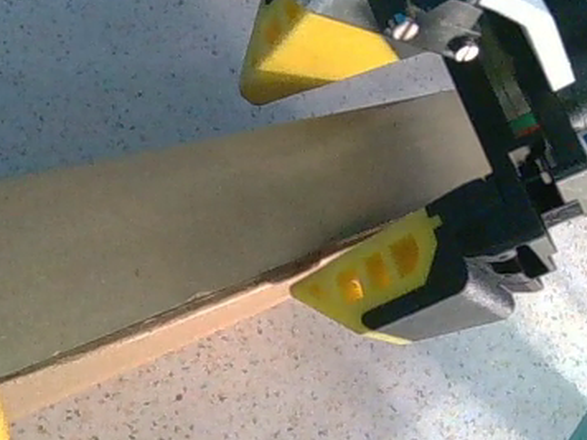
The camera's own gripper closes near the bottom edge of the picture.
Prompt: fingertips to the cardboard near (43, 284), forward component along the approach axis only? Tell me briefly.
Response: Something like 2.4 inches.

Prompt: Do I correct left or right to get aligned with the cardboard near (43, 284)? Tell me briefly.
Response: Left!

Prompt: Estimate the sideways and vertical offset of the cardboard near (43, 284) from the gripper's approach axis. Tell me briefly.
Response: Move 2.7 inches left and 0.8 inches down.

